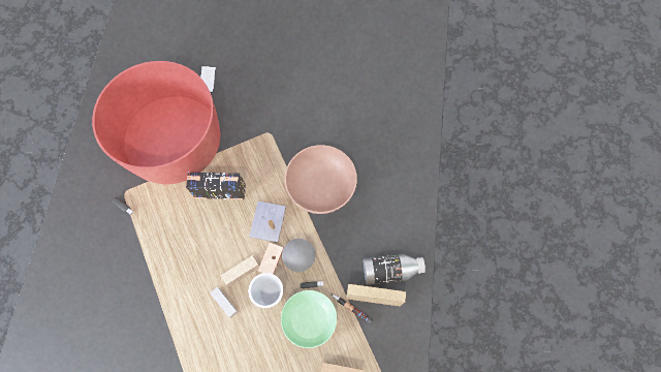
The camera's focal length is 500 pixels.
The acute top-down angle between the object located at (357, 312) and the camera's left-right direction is 34°.
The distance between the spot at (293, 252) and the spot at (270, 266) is 76mm.
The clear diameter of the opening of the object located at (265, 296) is 57mm.
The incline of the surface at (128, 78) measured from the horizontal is 86°.
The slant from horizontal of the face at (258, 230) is 0°.
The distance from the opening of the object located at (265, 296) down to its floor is 68mm.
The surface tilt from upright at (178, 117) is 90°.
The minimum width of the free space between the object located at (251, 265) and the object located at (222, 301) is 17mm.
